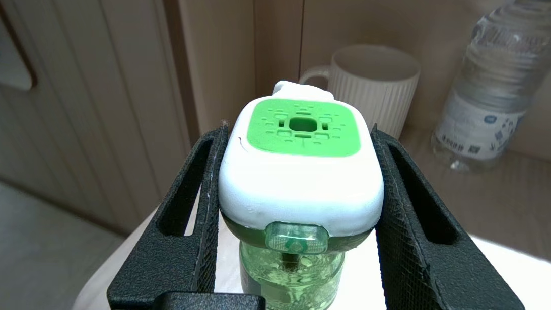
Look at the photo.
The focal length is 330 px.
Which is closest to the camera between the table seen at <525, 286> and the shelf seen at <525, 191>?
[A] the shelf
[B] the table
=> B
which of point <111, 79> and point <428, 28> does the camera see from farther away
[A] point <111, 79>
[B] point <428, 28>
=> A
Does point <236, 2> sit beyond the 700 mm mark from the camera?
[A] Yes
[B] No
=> B
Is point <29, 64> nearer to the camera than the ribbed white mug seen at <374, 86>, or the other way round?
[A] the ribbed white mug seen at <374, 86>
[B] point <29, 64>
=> A
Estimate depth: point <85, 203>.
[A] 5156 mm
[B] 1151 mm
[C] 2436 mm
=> B
